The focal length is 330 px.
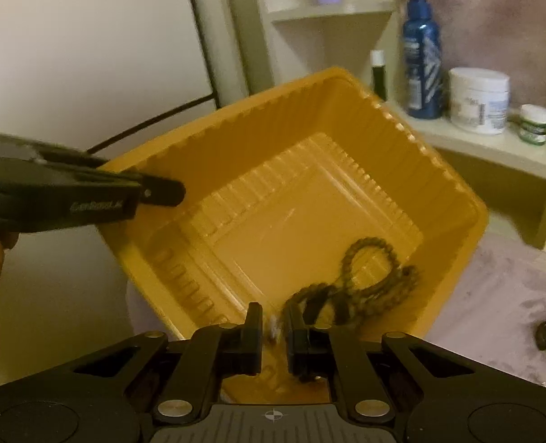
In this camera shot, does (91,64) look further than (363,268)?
Yes

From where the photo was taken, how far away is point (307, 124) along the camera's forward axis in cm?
31.4

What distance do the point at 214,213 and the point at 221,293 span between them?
64mm

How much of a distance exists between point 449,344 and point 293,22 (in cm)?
38.7

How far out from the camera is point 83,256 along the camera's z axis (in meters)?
0.518

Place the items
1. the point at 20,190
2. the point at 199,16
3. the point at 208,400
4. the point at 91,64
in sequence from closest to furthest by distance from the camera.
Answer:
the point at 208,400, the point at 20,190, the point at 91,64, the point at 199,16

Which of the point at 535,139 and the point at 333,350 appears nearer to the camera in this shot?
the point at 333,350

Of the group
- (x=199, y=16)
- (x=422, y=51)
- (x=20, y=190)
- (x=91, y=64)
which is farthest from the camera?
(x=199, y=16)

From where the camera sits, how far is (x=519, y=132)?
10.10 inches

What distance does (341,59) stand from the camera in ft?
1.366

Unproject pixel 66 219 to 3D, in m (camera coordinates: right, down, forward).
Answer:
(-0.087, -0.001, 0.123)

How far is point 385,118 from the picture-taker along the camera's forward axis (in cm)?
29.6

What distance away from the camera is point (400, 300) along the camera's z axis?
234 millimetres

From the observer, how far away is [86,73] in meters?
0.412

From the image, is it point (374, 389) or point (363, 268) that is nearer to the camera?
point (374, 389)

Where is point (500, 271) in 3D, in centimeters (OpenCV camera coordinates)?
(20.6, 4.4, 25.2)

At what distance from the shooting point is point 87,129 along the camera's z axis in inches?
17.70

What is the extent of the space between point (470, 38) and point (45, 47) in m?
0.538

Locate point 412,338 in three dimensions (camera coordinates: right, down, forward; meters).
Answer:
(0.038, 0.032, 0.082)

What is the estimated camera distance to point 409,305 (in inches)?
8.65

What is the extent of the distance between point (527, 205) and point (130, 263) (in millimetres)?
396

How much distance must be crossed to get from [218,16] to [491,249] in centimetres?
50.5

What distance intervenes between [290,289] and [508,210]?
0.276m
